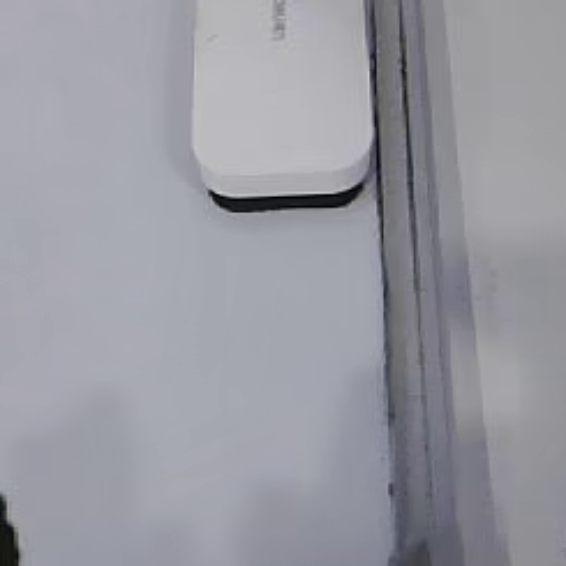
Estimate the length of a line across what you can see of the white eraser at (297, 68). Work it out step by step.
Real size ≈ 6.2 cm
Opposite edges: (195, 68), (368, 68)
Size in pixels = 368 - 195 = 173 px
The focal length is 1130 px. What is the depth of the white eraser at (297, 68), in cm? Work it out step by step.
Depth = focal length × real size / size in pixels = 1130 × 6.2 / 173 = 40.5 cm
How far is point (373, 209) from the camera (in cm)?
39.1
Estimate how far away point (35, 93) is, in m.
0.433
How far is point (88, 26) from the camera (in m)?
0.455
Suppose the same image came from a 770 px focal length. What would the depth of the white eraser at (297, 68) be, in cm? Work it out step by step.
Depth = focal length × real size / size in pixels = 770 × 6.2 / 173 = 27.6 cm
